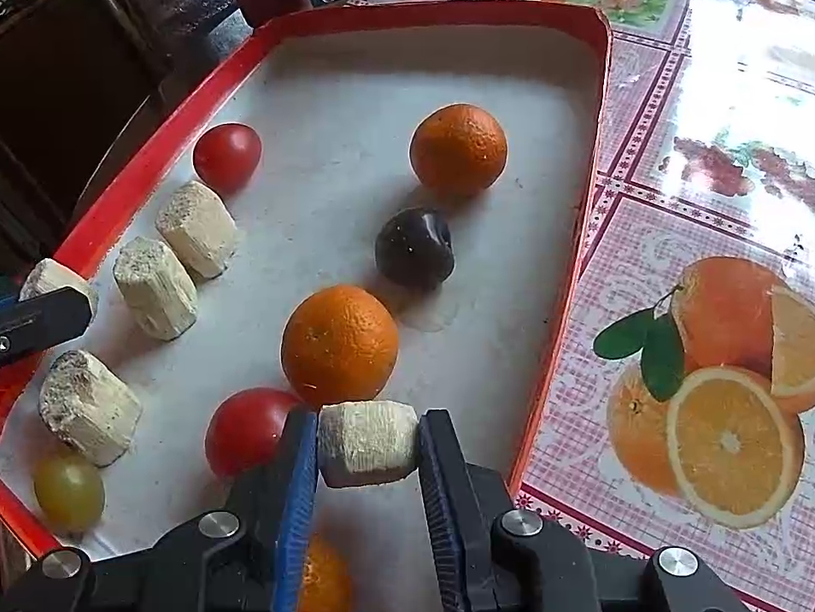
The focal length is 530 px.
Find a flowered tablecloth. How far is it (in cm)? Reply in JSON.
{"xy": [778, 179], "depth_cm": 16.3}
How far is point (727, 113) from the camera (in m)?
0.192
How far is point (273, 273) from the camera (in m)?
0.206
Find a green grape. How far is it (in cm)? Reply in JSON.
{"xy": [69, 489], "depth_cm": 14.6}
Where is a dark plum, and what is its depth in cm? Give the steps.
Pixel: (413, 248)
Edge pixels: (414, 207), (414, 292)
Size in the image = 292 − 207 = 85 px
Actual size ≈ 2.8 cm
Depth = focal length × actual size ÷ size in the image = 530 × 2.8 ÷ 85 = 17.5 cm
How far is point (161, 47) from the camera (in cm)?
63.8
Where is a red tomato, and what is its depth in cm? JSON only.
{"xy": [257, 429], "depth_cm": 13.4}
